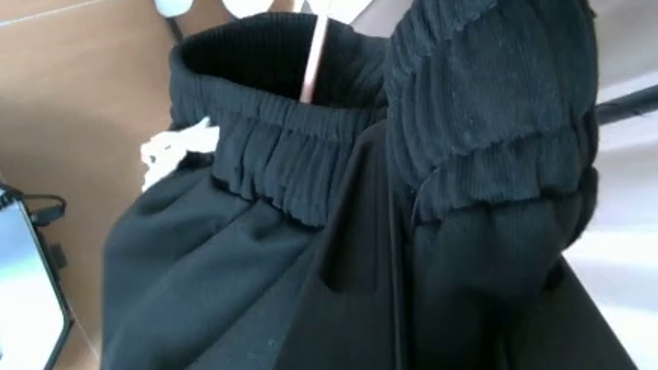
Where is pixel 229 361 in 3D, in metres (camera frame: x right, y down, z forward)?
(-0.028, 0.050, 0.145)

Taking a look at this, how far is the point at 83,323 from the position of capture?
110.9cm

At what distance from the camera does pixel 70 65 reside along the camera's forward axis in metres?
1.15

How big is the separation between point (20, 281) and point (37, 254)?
0.05m

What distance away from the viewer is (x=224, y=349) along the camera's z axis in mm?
148

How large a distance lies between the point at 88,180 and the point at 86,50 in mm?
300

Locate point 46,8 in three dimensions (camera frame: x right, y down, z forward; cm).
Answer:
(-63.1, -39.9, 114.7)

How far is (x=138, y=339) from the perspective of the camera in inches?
7.05

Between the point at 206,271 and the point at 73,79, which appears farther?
the point at 73,79

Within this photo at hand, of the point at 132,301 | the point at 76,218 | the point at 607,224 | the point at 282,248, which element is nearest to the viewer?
the point at 282,248

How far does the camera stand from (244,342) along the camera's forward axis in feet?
0.48

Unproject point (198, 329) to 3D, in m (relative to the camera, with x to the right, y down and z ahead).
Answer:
(-0.041, 0.046, 0.165)

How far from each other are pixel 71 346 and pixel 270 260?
43.79 inches

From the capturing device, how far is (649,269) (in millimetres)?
746

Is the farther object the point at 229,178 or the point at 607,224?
the point at 607,224

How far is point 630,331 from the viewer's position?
2.781 feet

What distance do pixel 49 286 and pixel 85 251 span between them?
0.841 feet

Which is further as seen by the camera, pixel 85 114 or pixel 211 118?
pixel 85 114

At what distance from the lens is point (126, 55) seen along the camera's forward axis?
1.20m

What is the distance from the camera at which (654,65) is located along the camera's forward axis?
579 mm

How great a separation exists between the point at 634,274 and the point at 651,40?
0.40 meters

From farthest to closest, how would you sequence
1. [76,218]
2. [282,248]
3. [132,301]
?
[76,218] > [132,301] > [282,248]

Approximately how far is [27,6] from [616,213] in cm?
127.5
